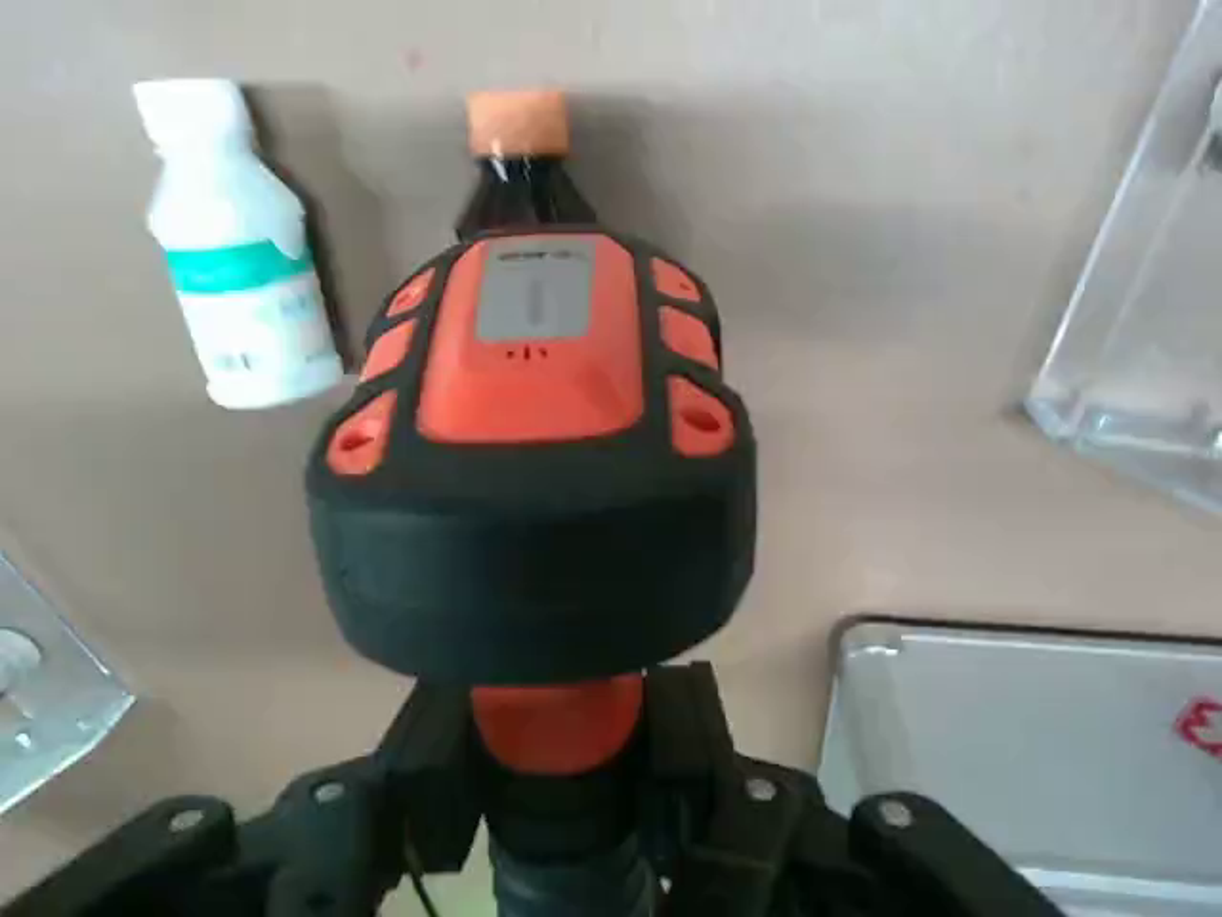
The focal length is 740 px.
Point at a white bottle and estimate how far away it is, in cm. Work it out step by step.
Location: (231, 249)
Edge pixels: (190, 78), (271, 403)
Size in pixels = √((271 - 190)² + (403 - 78)²) = 335 px
True size ≈ 9.8 cm
Depth = focal length × true size / size in pixels = 740 × 9.8 / 335 = 21.6 cm
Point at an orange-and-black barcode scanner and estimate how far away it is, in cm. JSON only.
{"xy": [533, 459], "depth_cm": 8.0}
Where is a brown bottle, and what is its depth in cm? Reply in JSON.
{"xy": [518, 127], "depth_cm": 20.4}
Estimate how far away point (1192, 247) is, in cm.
22.8
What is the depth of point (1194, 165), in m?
0.217
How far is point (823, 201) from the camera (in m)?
0.235
